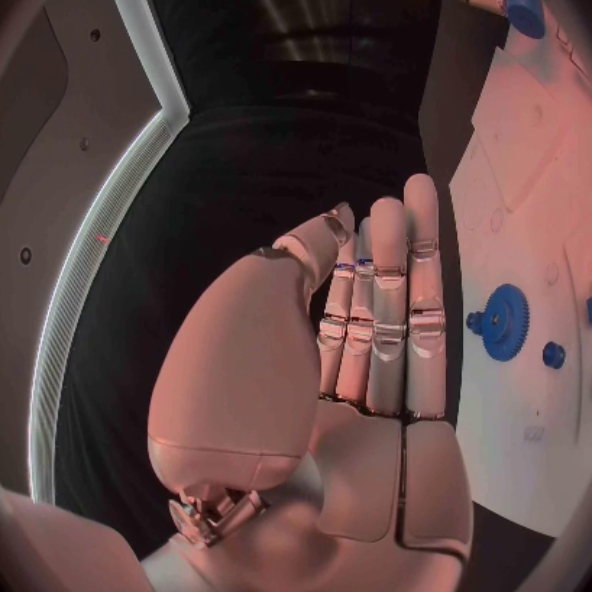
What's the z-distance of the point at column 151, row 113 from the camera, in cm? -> I'd say 100.3 cm.
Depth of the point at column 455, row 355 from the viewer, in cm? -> Close to 23.4 cm.
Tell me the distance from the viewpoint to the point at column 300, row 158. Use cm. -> It's about 86.3 cm away.
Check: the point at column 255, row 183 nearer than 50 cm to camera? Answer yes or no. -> no
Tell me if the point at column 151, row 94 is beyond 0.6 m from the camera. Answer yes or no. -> yes
